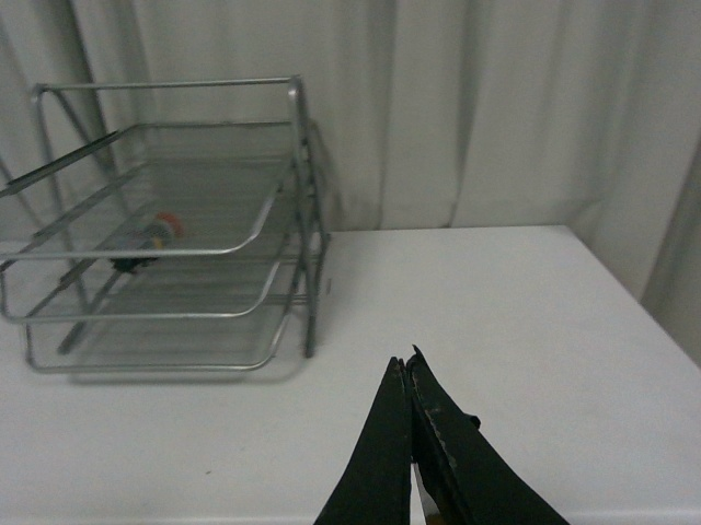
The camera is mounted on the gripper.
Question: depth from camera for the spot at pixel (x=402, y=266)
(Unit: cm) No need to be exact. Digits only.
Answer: 61

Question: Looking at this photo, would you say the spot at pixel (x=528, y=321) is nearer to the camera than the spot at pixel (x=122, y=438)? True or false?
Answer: False

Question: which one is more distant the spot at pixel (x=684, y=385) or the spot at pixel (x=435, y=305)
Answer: spot at pixel (x=435, y=305)

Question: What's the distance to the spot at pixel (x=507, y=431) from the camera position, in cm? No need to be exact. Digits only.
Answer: 38

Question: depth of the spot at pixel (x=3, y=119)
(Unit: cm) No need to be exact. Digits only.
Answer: 59

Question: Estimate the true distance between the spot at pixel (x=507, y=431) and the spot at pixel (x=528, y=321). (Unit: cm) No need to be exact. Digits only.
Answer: 16

